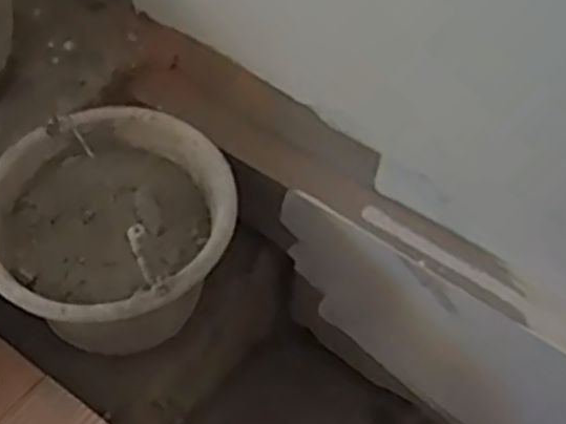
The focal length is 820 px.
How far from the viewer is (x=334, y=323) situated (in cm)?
118.4

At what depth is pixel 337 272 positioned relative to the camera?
1087 millimetres

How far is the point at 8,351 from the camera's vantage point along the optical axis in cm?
97.4

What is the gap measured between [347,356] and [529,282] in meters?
0.37

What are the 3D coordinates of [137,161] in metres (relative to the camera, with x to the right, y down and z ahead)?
(-0.180, -0.063, 1.006)

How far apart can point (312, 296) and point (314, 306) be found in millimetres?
23

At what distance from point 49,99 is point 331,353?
553 millimetres

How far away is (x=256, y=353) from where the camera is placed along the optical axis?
1.22 m

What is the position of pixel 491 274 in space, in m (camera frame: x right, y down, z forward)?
(0.235, 0.070, 0.951)

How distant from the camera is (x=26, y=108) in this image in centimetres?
101.5

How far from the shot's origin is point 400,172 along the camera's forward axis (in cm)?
95.7

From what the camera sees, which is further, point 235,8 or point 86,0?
point 86,0

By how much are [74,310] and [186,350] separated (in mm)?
242

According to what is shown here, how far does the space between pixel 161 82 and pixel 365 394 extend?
533mm

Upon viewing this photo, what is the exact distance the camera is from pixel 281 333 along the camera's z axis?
1.24 meters

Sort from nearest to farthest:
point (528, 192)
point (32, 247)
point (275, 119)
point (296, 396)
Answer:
point (528, 192)
point (32, 247)
point (275, 119)
point (296, 396)

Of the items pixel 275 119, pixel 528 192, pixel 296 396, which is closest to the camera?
pixel 528 192

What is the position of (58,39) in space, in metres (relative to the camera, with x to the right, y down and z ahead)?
(-0.316, -0.243, 1.139)

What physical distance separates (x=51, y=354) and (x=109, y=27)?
0.45 m

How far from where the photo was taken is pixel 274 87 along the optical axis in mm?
1008

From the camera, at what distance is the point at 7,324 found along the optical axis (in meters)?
0.99

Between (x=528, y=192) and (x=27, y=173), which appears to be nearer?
(x=528, y=192)
